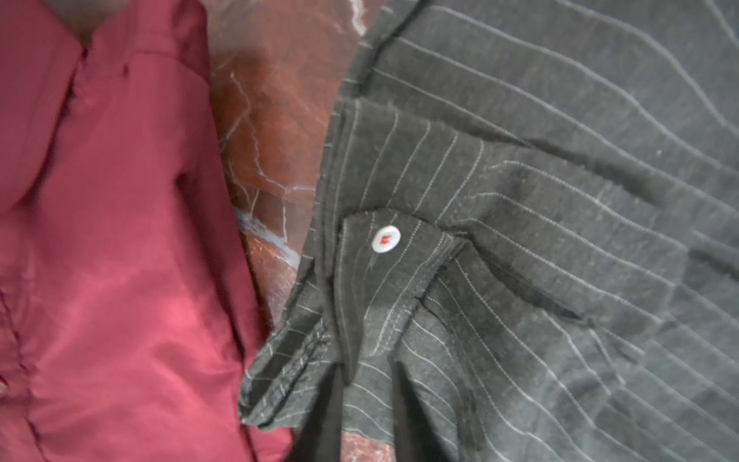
Which is closer to the gripper's fingertips, the round white button at (x=386, y=239) or the grey pinstriped shirt at (x=535, y=127)? Return JSON.
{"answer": "round white button"}
If the round white button at (x=386, y=239) were picked up and set down at the maroon shirt at (x=127, y=291), which way would it have moved across the image: left or right? Return JSON.
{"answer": "left"}
To get to the grey pinstriped shirt at (x=535, y=127), what vertical direction in the photo does the maroon shirt at (x=127, y=291) need to move in? Return JSON.
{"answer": "up"}
